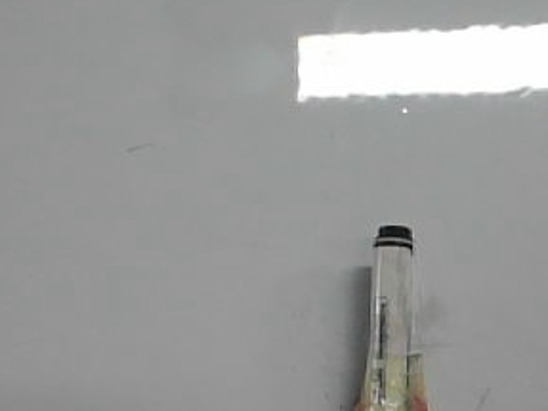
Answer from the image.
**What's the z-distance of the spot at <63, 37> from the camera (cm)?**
Looks like 40.0 cm.

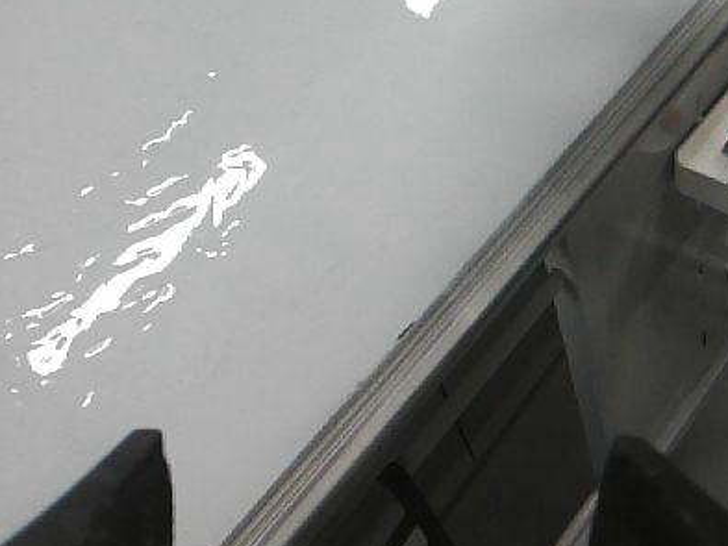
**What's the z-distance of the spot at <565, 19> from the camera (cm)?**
Looks like 38.0 cm.

